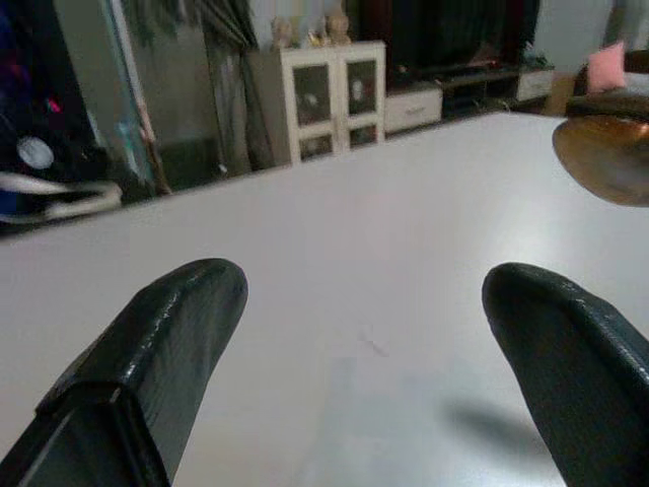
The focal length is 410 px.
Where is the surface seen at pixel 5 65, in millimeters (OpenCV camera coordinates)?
(-665, -364, 846)

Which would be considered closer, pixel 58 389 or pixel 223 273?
pixel 58 389

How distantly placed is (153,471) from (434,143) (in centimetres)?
84.3

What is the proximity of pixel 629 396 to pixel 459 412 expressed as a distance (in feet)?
0.627

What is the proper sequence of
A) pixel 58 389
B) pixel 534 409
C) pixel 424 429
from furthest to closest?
pixel 424 429, pixel 534 409, pixel 58 389

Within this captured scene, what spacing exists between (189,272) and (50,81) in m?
1.031

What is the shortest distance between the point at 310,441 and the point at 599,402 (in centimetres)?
18.3

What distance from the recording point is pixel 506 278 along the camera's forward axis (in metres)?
0.094

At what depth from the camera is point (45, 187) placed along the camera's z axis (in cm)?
62.7

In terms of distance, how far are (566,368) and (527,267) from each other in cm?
2.5

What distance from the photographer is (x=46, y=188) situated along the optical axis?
2.059ft

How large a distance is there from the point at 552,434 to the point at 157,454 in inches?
2.76

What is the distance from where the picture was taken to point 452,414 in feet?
0.769

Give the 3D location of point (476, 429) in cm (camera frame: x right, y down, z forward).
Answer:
(8.0, 10.2, 22.4)

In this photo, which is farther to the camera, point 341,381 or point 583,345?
point 341,381

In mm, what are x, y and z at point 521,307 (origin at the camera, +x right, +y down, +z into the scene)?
(41, 14, 88)

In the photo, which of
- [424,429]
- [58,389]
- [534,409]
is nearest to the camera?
[58,389]

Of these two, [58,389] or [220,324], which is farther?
[220,324]

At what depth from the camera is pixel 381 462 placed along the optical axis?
8.24 inches

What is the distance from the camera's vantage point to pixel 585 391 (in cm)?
6.8

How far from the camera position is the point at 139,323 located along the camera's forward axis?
0.066 meters

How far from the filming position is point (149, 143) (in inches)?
38.64

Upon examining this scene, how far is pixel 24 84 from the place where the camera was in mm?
861
